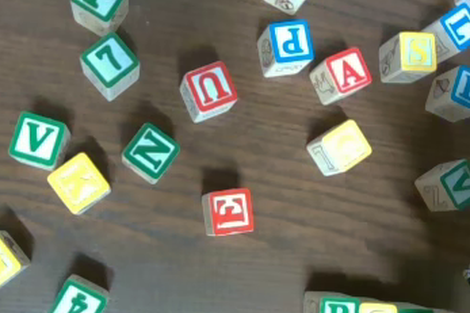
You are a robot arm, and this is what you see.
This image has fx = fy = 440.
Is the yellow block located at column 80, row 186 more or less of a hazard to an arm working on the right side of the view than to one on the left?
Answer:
less
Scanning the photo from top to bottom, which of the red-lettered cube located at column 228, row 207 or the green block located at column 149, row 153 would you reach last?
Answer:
the red-lettered cube
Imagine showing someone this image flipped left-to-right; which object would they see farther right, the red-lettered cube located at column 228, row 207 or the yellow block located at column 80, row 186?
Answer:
the yellow block
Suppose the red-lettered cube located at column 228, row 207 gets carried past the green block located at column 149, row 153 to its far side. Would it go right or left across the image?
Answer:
left
